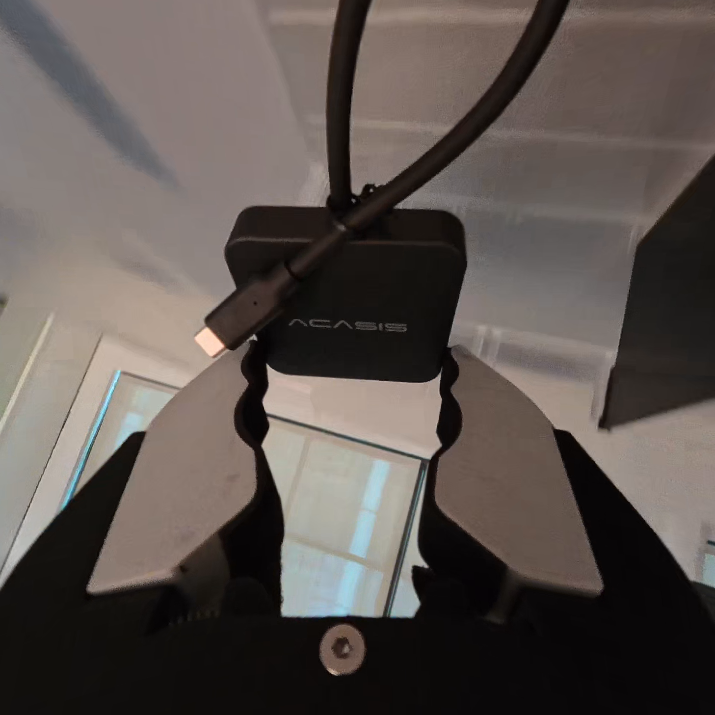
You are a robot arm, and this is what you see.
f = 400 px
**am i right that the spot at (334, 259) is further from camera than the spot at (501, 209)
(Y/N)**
N

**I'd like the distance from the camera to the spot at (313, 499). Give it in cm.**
Around 248.5cm

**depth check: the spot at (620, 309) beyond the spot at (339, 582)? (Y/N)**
N

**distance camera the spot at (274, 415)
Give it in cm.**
Around 264.1cm

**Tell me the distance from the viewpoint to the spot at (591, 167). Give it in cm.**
Around 13.4cm

